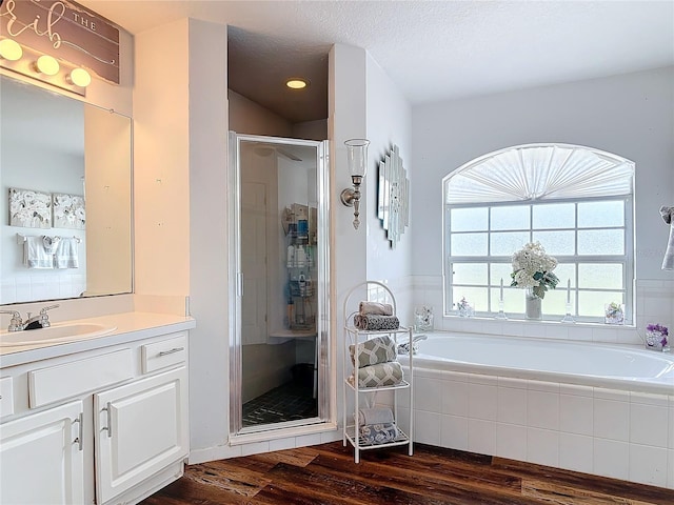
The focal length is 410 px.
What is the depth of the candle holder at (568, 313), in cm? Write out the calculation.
Edges: (568, 302), (568, 322)
Physical span: about 16.7 cm
Span in the image = 322 - 302 = 20 px
Depth = focal length * physical span / span in the image = 410 * 16.7 / 20 = 342.4 cm
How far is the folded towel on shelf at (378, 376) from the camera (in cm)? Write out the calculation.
Edges: (357, 378), (403, 372)
Physical span: about 27.7 cm
Span in the image = sqrt((403 - 357)^2 + (378 - 372)^2) = 46 px
Depth = focal length * physical span / span in the image = 410 * 27.7 / 46 = 246.9 cm
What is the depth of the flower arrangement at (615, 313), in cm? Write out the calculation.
Edges: (614, 301), (614, 324)
Physical span: about 18.0 cm
Span in the image = 324 - 301 = 23 px
Depth = focal length * physical span / span in the image = 410 * 18.0 / 23 = 320.9 cm
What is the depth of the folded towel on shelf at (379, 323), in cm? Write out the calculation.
Edges: (353, 322), (399, 324)
Physical span: about 27.7 cm
Span in the image = sqrt((399 - 353)^2 + (324 - 322)^2) = 46 px
Depth = focal length * physical span / span in the image = 410 * 27.7 / 46 = 246.9 cm
